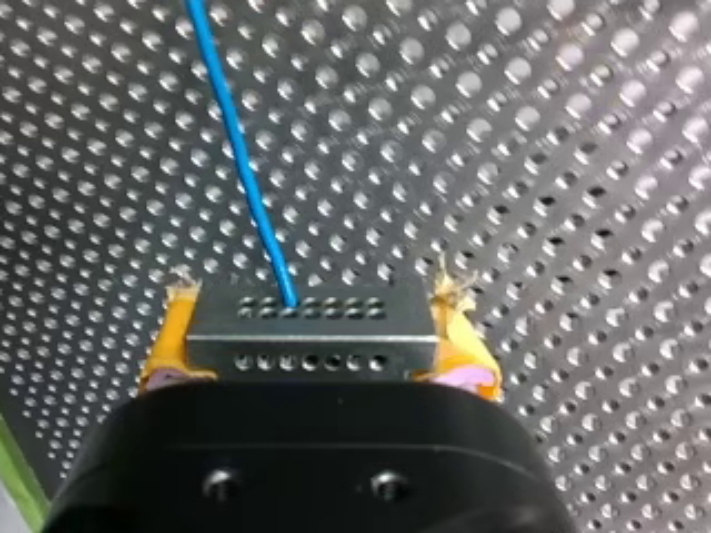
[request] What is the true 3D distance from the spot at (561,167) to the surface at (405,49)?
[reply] I get 83 mm.
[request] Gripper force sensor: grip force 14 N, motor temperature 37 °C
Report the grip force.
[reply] 14 N
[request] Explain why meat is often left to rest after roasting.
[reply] Resting helps the meat keep its juices when it is cut.
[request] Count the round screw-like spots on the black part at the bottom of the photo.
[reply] two
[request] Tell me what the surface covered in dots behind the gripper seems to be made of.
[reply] It seems to be made of shiny metal.
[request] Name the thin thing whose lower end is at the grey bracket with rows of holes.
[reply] the blue rod or wire
